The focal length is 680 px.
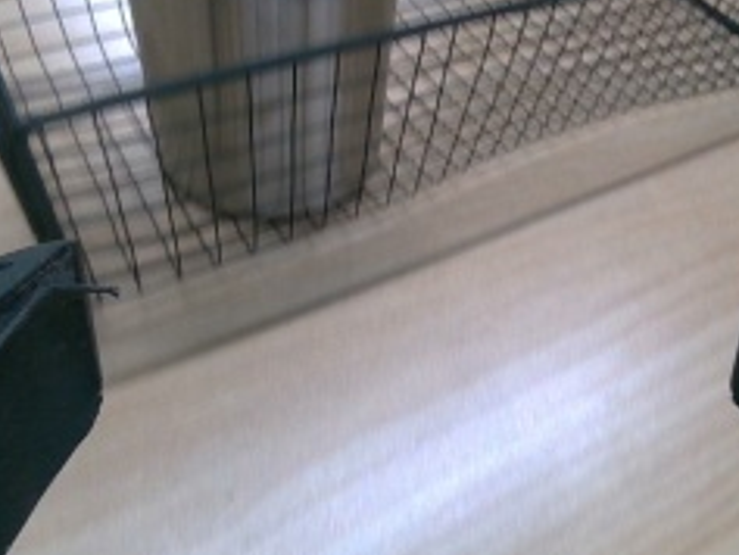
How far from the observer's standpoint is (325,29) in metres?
0.207

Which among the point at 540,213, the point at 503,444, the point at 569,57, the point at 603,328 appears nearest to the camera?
the point at 503,444

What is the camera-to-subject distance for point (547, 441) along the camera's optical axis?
20.4 centimetres

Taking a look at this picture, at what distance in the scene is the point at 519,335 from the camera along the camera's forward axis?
0.227 meters

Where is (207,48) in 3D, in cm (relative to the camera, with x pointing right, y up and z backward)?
(-5.0, 7.1, -20.8)

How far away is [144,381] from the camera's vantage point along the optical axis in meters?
0.207

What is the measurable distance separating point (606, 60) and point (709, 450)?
205 millimetres

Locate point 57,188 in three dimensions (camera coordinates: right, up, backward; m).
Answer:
(-0.115, 0.033, -0.251)

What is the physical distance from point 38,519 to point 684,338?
0.208 m

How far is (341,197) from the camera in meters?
0.258

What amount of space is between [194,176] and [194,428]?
93mm

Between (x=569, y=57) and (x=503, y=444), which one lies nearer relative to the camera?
(x=503, y=444)

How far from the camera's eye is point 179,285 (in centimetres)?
22.9

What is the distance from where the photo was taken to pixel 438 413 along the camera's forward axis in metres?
0.208

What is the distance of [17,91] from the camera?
0.284m

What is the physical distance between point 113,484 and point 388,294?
104mm

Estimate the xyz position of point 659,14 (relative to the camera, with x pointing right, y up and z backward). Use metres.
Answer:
(0.157, 0.143, -0.364)

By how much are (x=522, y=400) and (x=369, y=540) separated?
0.214 feet

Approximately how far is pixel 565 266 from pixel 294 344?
10.3cm

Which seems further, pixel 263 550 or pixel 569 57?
pixel 569 57

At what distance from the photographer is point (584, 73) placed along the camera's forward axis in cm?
32.4

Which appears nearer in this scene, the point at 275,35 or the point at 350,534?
the point at 350,534

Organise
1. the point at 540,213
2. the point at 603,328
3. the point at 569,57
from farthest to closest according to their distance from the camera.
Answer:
the point at 569,57 → the point at 540,213 → the point at 603,328
